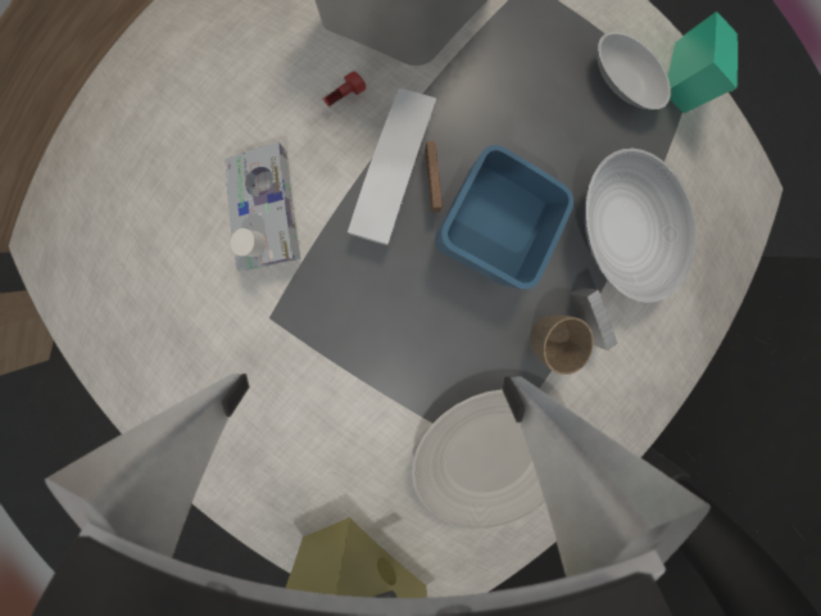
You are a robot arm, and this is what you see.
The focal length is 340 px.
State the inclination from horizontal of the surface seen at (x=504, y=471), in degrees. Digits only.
0

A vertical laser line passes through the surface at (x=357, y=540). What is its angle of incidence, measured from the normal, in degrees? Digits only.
90

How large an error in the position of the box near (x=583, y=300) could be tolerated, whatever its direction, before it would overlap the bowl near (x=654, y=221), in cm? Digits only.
1.2

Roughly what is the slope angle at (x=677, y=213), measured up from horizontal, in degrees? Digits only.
57

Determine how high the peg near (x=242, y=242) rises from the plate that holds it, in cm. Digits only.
2.5

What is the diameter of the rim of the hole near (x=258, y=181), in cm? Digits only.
2.7

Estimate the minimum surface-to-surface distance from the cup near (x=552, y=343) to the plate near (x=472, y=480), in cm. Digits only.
2.7

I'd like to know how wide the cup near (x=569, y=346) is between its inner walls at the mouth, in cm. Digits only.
4.6

